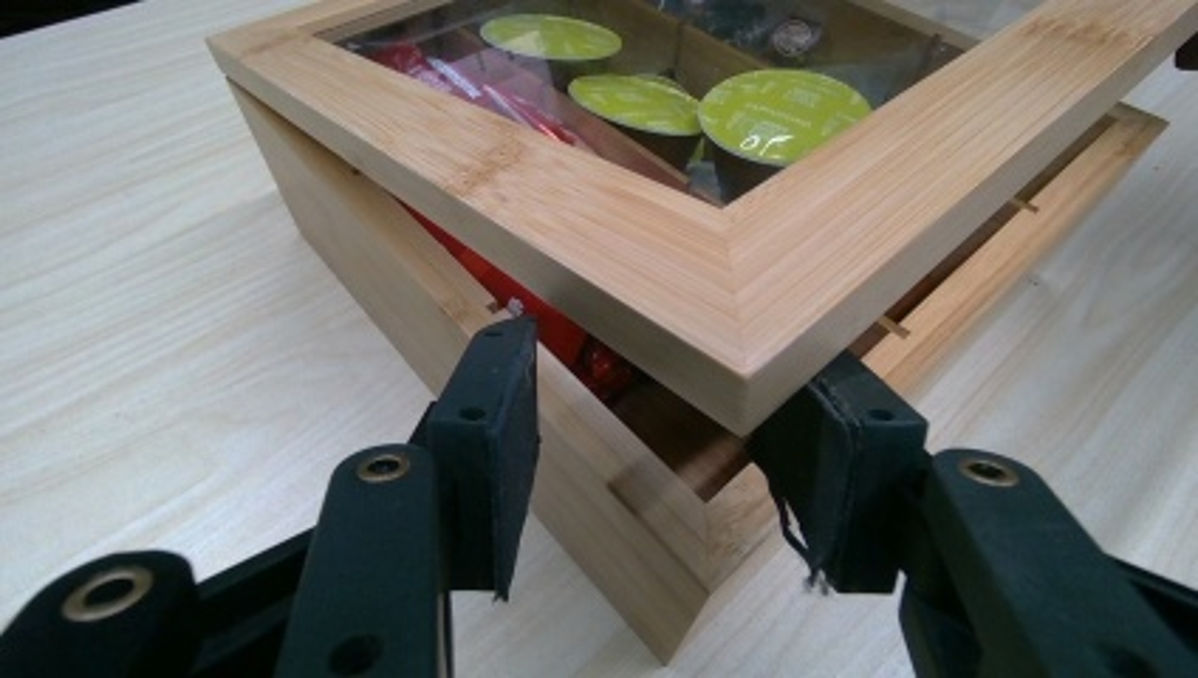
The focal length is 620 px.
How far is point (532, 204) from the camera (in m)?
0.098
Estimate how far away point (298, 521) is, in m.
0.192
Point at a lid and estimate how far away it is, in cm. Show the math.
Location: (543, 35)
Endpoints: (481, 28), (619, 46)
Span in pixels = √((619 − 481)² + (46 − 28)²) = 139 px
Physical span ≈ 5.1 cm
Depth = focal length × physical span ÷ span in pixels = 620 × 5.1 ÷ 139 = 22.7 cm
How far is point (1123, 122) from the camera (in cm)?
20.2
